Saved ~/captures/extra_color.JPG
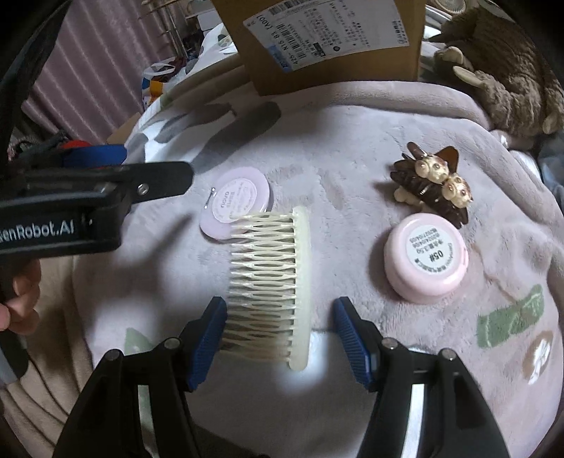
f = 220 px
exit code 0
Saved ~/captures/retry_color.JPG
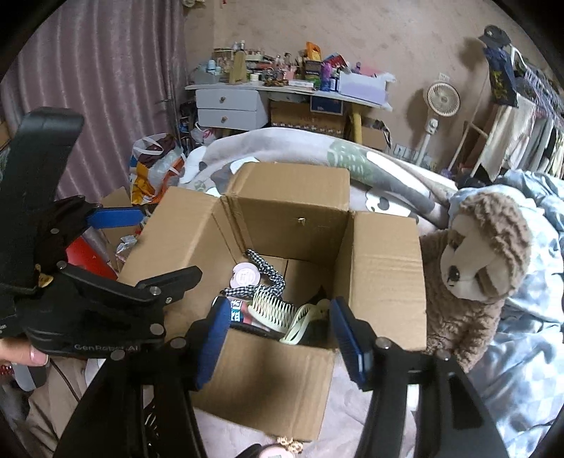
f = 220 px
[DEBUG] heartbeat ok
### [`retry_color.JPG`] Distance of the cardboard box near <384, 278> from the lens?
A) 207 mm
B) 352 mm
A

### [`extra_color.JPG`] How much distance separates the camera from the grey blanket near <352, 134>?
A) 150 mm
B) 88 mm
A

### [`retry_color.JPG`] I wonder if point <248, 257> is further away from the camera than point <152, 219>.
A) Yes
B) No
A

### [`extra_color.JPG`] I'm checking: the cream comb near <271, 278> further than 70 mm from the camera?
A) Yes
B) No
A

